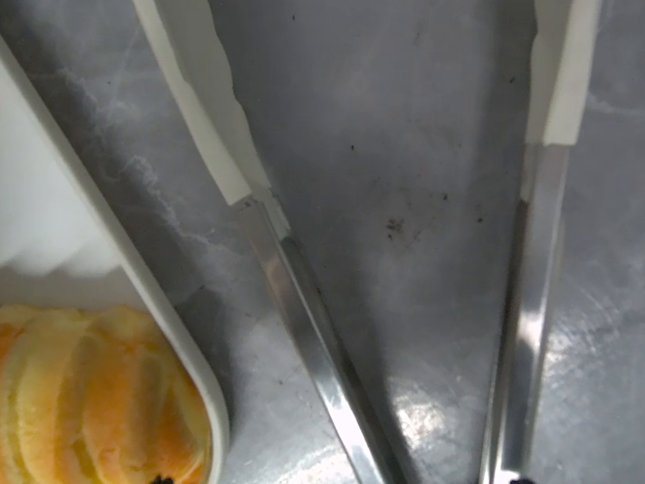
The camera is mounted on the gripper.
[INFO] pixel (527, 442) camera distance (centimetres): 11.3
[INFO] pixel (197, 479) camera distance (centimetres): 12.4
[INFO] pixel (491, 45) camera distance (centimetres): 10.9
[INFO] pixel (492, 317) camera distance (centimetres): 11.8
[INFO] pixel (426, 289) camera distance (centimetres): 12.0
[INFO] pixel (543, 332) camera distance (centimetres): 10.9
